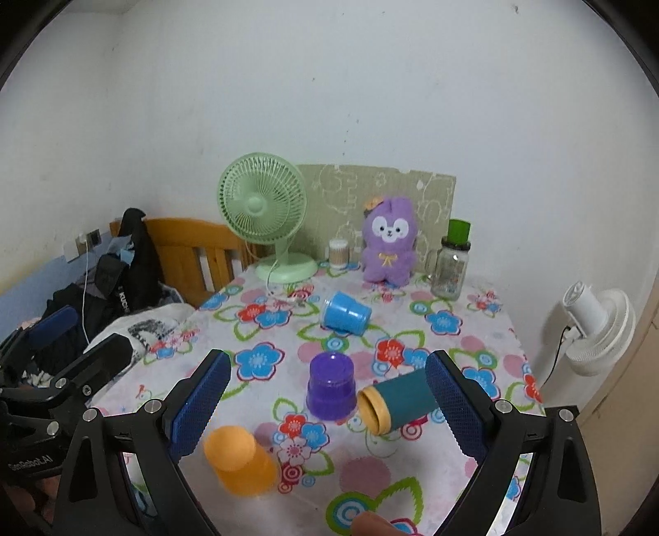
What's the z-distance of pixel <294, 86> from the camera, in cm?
55 centimetres or so.

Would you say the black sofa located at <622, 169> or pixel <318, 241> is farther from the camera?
I can't tell, because I don't see any black sofa.

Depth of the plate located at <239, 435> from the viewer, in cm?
I can't answer that: there isn't a plate in the photo.

